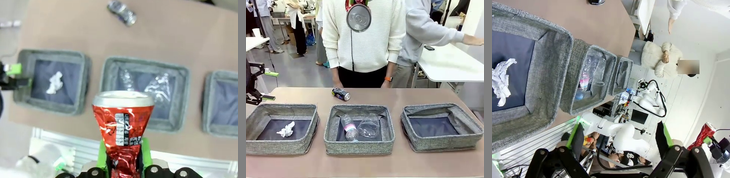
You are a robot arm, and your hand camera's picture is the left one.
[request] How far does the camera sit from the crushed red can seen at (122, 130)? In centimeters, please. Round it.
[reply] Approximately 12 cm.
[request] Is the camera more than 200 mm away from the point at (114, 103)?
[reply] no
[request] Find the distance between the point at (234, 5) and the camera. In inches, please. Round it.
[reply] The point at (234, 5) sits about 53 in away.
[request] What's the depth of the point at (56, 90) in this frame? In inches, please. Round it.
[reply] That's 27 in.
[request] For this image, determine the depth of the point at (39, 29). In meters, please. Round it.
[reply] The point at (39, 29) sits about 0.73 m away.
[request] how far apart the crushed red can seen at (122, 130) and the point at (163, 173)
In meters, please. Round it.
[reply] About 0.04 m apart.
